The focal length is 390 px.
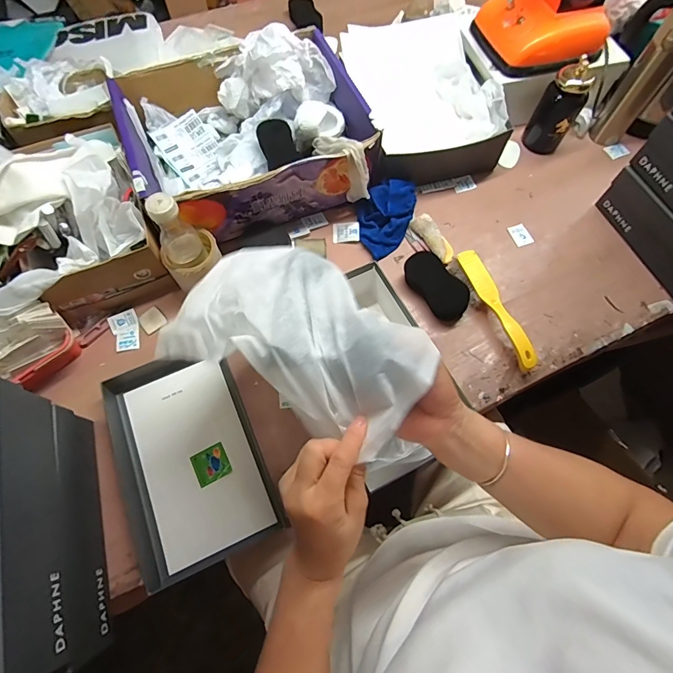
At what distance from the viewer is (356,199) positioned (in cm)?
72.4

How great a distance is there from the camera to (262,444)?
58.4 centimetres

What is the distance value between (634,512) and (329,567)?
27.1cm

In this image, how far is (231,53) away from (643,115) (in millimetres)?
877

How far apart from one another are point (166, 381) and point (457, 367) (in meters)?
0.472

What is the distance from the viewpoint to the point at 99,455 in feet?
1.902

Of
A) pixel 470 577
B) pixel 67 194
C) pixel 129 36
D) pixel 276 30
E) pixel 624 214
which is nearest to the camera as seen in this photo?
pixel 470 577

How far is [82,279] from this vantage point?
1.984 feet

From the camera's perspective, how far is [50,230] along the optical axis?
57.4 cm

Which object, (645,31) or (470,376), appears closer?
(470,376)

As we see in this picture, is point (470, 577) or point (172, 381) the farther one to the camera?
point (172, 381)

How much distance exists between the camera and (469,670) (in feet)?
0.795

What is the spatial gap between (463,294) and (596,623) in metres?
0.495

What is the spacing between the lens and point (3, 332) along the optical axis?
58.0 cm

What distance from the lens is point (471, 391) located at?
2.039ft

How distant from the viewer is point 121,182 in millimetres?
651

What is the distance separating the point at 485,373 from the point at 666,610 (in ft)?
1.402

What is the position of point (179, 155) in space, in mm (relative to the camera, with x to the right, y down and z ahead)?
(-304, -350, 752)

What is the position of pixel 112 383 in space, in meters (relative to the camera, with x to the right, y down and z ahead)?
(-0.350, 0.073, 0.607)

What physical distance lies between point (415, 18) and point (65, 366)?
0.960 metres

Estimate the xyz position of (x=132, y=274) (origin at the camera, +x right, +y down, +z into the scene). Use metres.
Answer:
(-0.328, -0.100, 0.627)

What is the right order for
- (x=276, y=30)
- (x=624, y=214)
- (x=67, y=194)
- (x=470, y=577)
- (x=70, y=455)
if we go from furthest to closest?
(x=624, y=214) → (x=276, y=30) → (x=67, y=194) → (x=70, y=455) → (x=470, y=577)

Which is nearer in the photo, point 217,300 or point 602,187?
point 217,300
